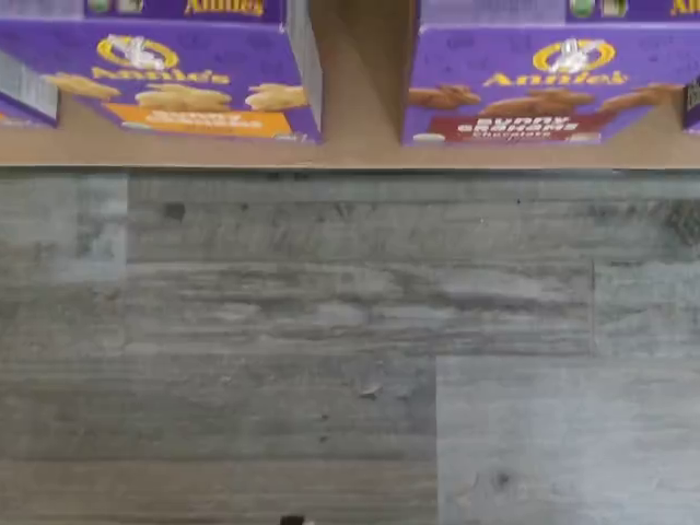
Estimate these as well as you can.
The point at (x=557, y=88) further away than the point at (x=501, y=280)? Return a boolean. false
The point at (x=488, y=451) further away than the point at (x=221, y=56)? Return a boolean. true
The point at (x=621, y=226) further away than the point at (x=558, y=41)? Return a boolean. true
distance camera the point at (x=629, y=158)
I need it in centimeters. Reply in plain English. From the look of it, the point at (x=629, y=158) is 45.8 cm from the camera.
